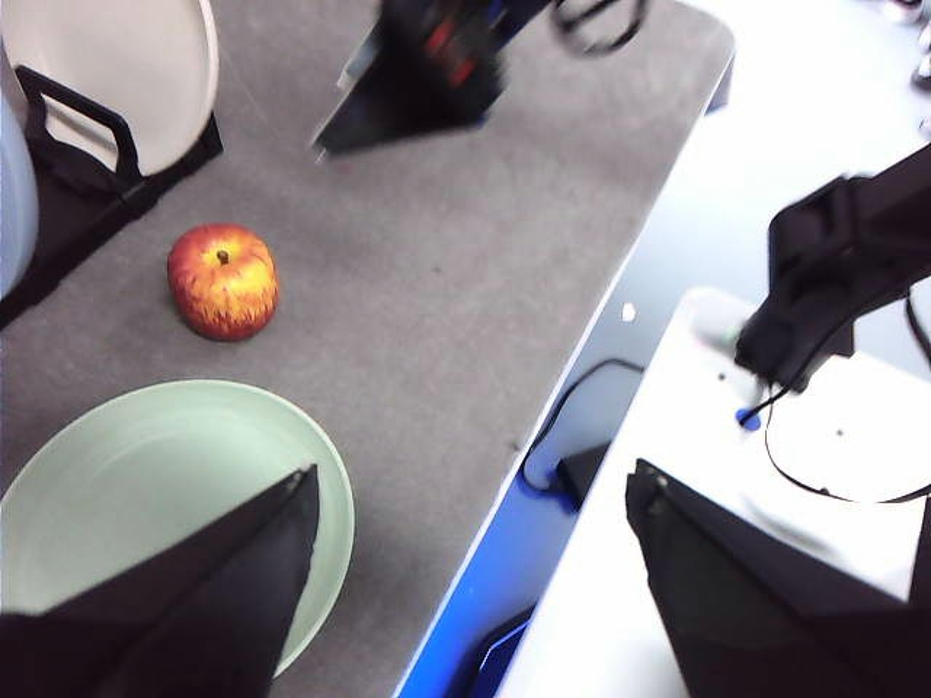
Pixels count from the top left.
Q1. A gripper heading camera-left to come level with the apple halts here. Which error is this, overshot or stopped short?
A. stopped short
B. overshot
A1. A.

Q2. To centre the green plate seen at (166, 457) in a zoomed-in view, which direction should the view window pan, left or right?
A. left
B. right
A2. A.

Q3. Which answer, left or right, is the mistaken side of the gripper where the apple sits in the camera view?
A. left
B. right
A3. B.

